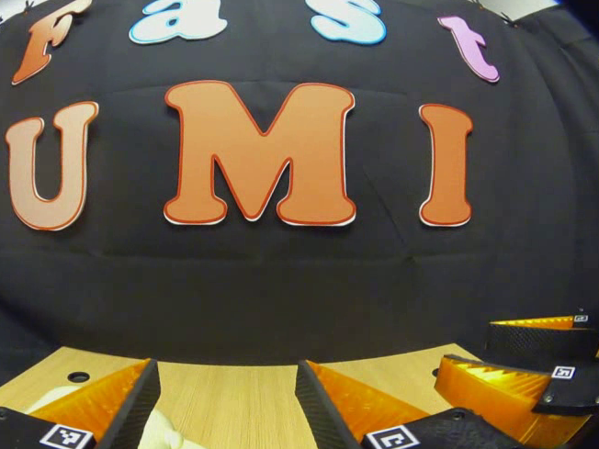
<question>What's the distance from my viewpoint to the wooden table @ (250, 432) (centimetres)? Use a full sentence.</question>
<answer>The wooden table @ (250, 432) lies at roughly 39.6 centimetres from the camera.</answer>
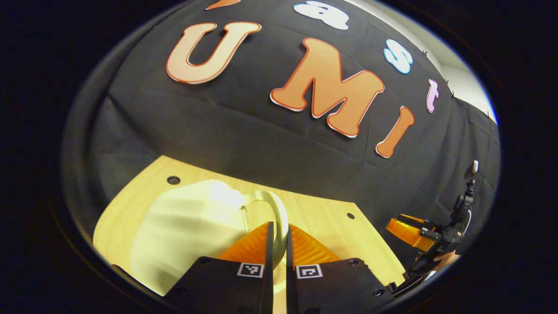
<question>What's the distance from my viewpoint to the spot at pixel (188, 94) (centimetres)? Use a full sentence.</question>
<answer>The spot at pixel (188, 94) lies at roughly 39.5 centimetres from the camera.</answer>
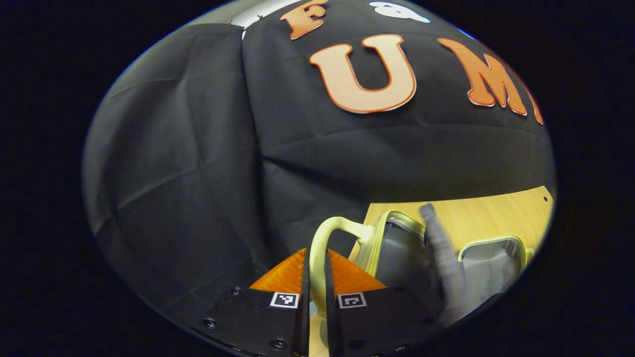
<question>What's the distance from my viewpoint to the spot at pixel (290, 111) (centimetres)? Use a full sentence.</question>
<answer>The spot at pixel (290, 111) lies at roughly 51.5 centimetres from the camera.</answer>
